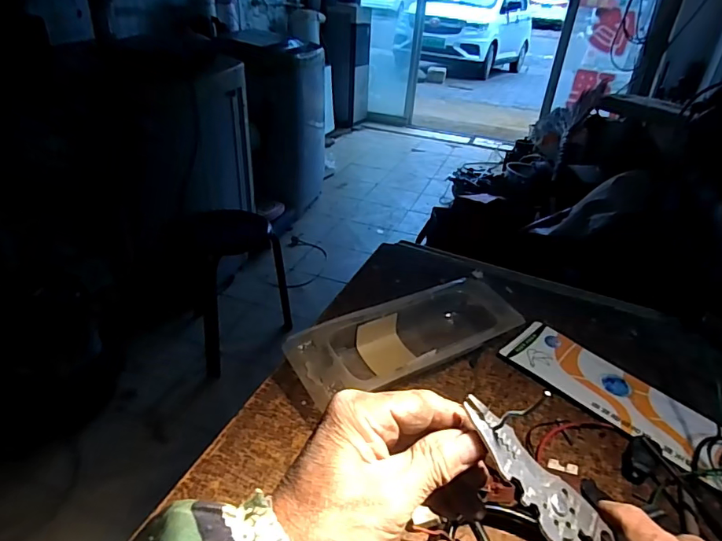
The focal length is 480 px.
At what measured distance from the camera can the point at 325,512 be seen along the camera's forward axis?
221 mm

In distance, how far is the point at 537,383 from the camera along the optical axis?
18.95 inches

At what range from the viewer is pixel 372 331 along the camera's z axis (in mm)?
503

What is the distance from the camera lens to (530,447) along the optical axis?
1.361ft

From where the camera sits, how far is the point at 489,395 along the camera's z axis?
463 mm

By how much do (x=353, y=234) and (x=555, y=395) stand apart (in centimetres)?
210.2

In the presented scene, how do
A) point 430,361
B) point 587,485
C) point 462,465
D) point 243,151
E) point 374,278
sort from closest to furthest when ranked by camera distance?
point 462,465 < point 587,485 < point 430,361 < point 374,278 < point 243,151

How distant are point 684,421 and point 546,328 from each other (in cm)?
15.5

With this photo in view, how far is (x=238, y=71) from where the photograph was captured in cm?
180.8

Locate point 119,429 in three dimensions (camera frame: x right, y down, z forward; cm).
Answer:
(-66.3, 43.8, 131.5)

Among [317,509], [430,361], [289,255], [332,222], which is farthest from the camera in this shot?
[332,222]

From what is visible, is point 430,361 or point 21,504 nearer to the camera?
point 430,361

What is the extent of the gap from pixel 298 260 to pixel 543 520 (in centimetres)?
203.4

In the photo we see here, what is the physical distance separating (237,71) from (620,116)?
170.9 centimetres

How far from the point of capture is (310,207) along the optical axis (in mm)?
2736

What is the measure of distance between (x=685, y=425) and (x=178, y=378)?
145.7cm

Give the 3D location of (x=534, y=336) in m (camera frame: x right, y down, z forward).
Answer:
(0.196, 0.075, 0.541)

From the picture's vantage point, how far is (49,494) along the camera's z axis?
124.1 centimetres

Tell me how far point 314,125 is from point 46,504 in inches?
81.07

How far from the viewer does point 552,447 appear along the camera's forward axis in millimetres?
417

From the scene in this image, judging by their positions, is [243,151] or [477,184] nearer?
[243,151]

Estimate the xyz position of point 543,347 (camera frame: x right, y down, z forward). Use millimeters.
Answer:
(201, 86, 528)

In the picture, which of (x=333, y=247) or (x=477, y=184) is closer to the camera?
(x=333, y=247)
